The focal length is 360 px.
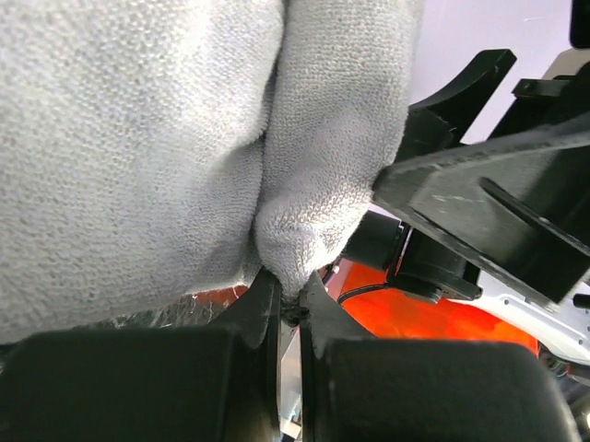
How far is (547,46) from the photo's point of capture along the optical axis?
0.474 metres

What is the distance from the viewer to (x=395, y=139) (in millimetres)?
126

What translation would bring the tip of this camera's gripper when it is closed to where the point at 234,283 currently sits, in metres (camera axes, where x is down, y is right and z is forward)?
(0.005, -0.023, -0.002)

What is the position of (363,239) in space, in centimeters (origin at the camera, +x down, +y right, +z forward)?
(1.7, 7.2, 38.8)

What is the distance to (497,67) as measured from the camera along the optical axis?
19.1 centimetres

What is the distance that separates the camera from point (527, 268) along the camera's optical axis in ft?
0.451

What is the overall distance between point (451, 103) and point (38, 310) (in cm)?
19.8

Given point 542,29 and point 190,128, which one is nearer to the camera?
point 190,128

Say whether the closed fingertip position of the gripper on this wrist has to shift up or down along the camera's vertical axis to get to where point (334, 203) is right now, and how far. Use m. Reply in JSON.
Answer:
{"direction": "up", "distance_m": 0.026}

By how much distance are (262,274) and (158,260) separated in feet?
0.117

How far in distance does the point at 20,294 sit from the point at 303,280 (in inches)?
3.18

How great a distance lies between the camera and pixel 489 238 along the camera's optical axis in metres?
0.130

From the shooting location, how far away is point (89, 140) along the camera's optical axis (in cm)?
7.1

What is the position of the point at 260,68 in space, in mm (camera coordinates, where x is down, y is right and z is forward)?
(-50, -12, 115)

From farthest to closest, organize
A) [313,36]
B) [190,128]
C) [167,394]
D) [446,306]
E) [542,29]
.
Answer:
[446,306], [542,29], [313,36], [190,128], [167,394]

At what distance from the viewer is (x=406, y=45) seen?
0.394ft

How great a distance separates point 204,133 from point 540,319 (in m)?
0.412

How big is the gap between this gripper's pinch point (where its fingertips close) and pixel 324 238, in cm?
2.5

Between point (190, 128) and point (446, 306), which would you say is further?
point (446, 306)

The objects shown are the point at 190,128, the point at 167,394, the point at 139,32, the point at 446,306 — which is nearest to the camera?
the point at 167,394

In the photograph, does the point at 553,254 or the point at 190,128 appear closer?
the point at 190,128

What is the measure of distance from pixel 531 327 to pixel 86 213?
438 mm

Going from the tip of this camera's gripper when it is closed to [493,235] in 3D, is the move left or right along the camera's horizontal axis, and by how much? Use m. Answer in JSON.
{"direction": "right", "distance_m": 0.074}

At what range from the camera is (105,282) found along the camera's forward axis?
0.278 feet

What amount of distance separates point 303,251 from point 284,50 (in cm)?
7.1

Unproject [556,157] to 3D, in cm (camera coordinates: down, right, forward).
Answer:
(-2.3, 9.0, 12.3)

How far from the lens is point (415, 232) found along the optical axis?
1.235 feet
